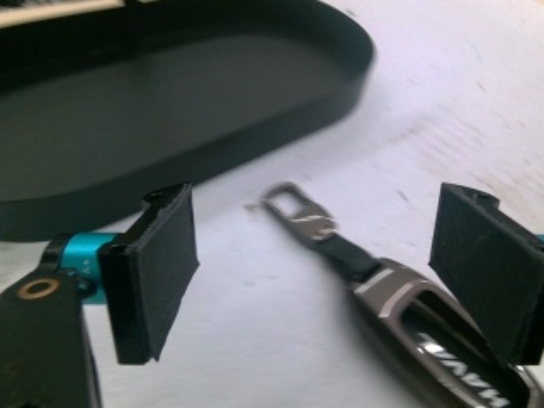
**How do the key at (417, 310) and the spot at (337, 99) compare, which is closer to the camera?
a: the spot at (337, 99)
b: the key at (417, 310)**
b

**Does the camera see the spot at (274, 70) at a greater distance than the tray at (133, 111)?
a: Yes
b: No**
a

**What's the depth of the spot at (187, 318) in this frame?
a: 19 inches
b: 6 inches
c: 11 inches
d: 34 inches**
b

**Let me know the depth of the spot at (509, 19).
a: 49 inches
b: 16 inches
c: 28 inches
d: 9 inches**
b

